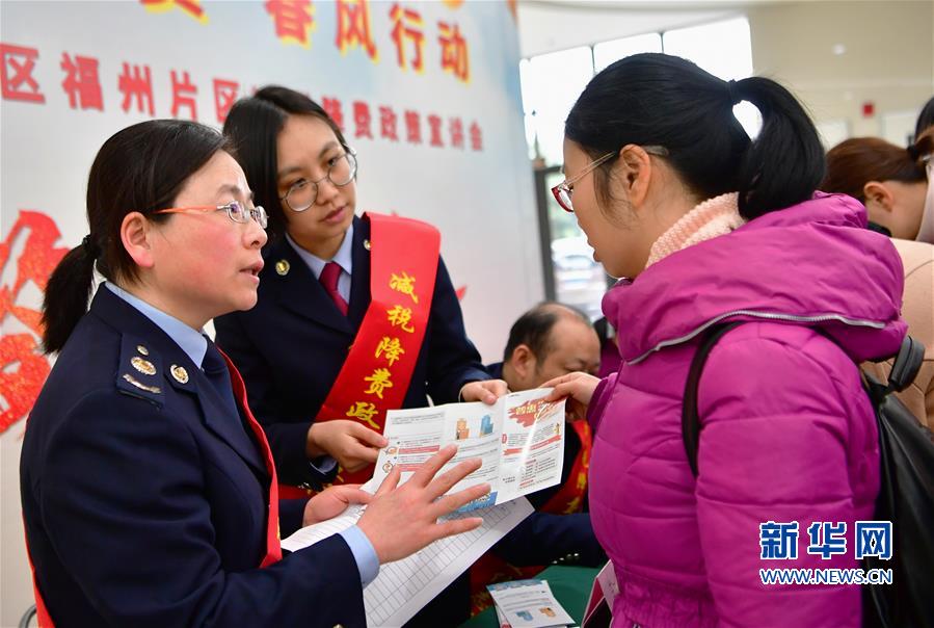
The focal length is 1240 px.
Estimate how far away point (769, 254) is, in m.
1.23
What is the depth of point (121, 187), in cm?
140.9
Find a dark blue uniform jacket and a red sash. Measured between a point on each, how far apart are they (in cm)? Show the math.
Dark blue uniform jacket: at (320, 348), depth ~ 188.2 cm
Red sash: at (385, 331), depth ~ 189.5 cm
Difference in the image plane ~ 10.2 cm
Depth difference = 189.5 - 188.2 = 1.3 cm
Straight-line distance = sqrt(difference in the image plane**2 + depth difference**2) = sqrt(10.2**2 + 1.3**2) = 10.3 cm
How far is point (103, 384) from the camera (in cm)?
131.2
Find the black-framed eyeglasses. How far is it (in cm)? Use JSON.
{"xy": [568, 183], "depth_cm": 139.8}
